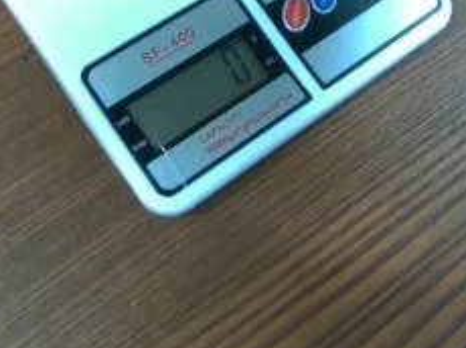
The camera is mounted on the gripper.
How far does the display @ (225, 73) extend at its longest?
A: 2.8 cm
B: 9.3 cm
C: 1.5 cm
D: 5.1 cm
-> D: 5.1 cm
How wide does the hand have to open to take the display @ (225, 73)?
-> 2.0 cm.
How far away from the viewer does the display @ (225, 73) sit?
A: 16.6 cm
B: 36.3 cm
C: 24.6 cm
-> C: 24.6 cm
